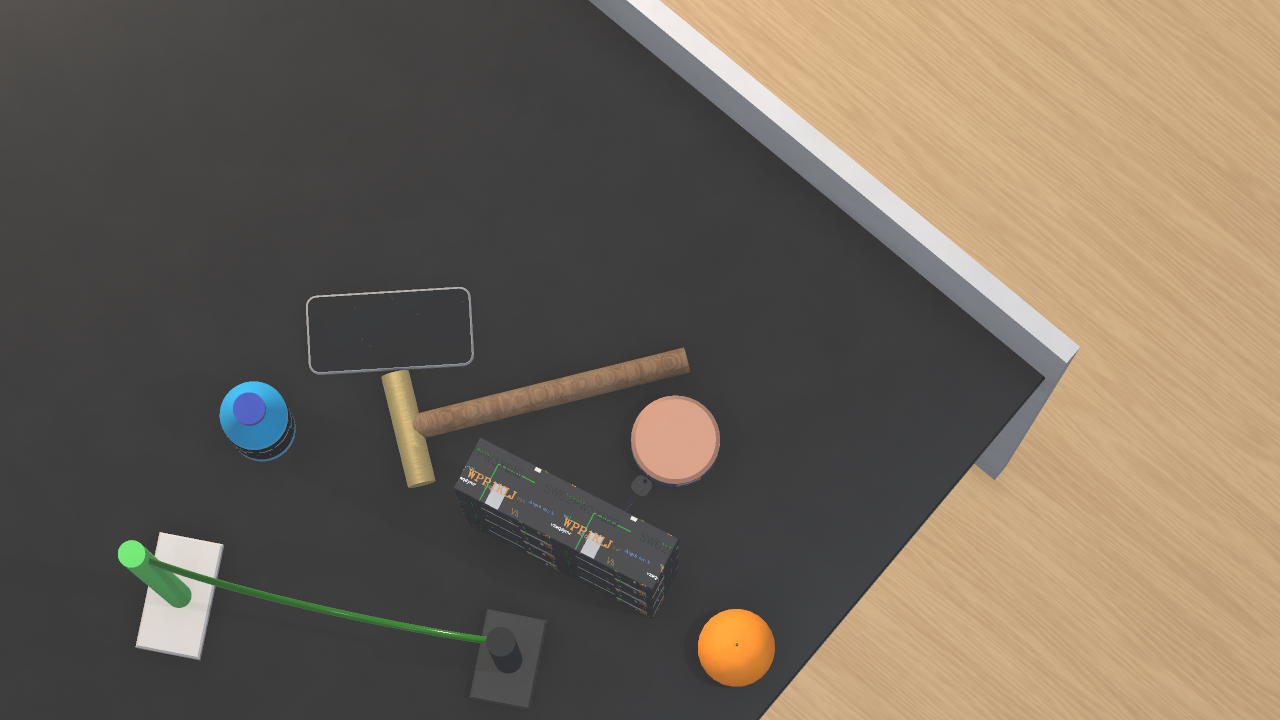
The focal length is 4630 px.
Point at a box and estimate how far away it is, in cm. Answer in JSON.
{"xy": [567, 528], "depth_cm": 413.4}
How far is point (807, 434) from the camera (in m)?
4.451
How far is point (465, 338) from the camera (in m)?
4.457
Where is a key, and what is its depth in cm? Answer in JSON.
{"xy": [638, 490], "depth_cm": 444.1}
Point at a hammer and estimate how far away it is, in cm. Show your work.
Position in the image: (508, 404)
Opposite edges: (395, 431), (687, 360)
Size in pixels = sqrt((687 - 395)^2 + (431 - 360)^2) = 301 px
True size: about 28.7 cm
Distance from the camera = focal length * true size / size in pixels = 4630 * 28.7 / 301 = 441.5 cm
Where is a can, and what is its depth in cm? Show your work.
Position in the image: (675, 441)
Opposite edges: (675, 395), (675, 486)
Size in pixels = 486 - 395 = 91 px
True size: about 8.7 cm
Distance from the camera = focal length * true size / size in pixels = 4630 * 8.7 / 91 = 442.6 cm
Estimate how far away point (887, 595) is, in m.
5.234
